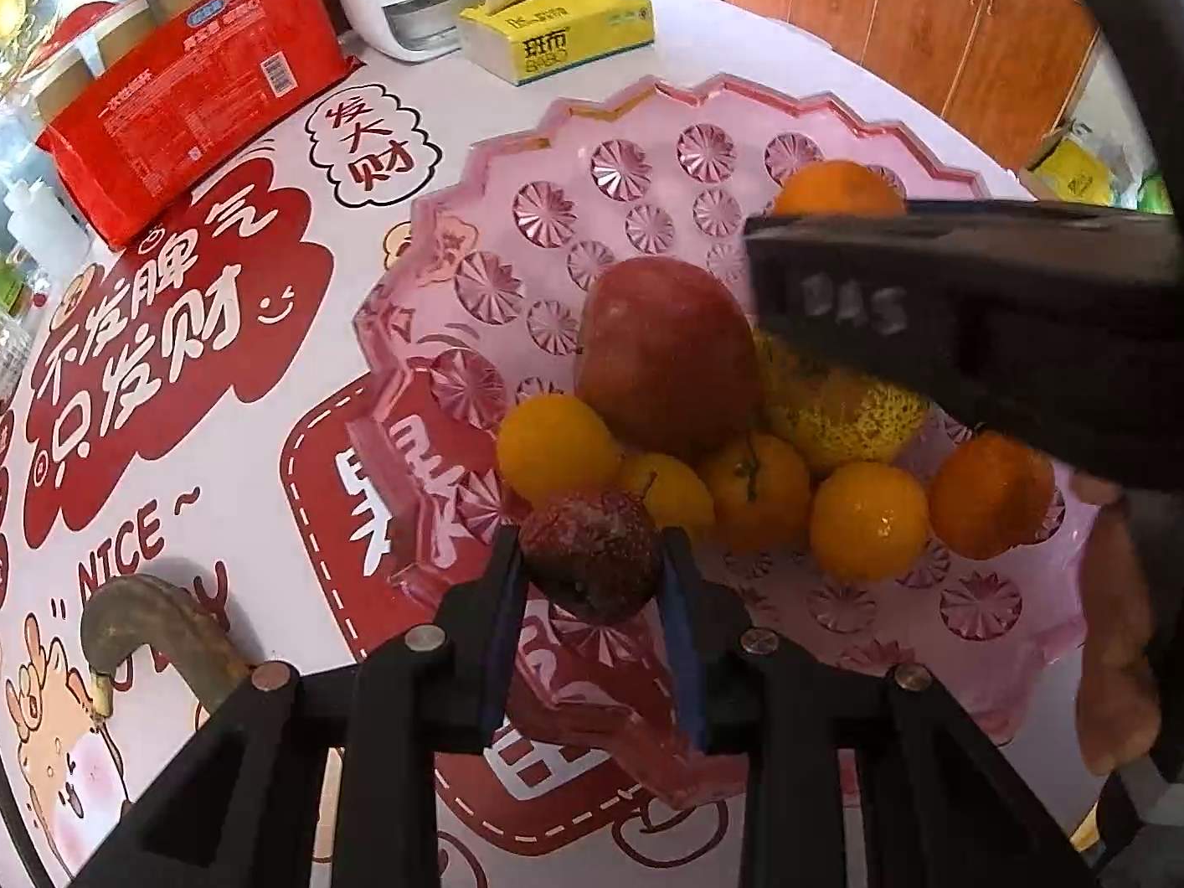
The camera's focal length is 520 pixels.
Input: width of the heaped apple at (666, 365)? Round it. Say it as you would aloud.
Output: six centimetres
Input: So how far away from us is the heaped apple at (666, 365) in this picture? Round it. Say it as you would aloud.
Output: fourteen centimetres
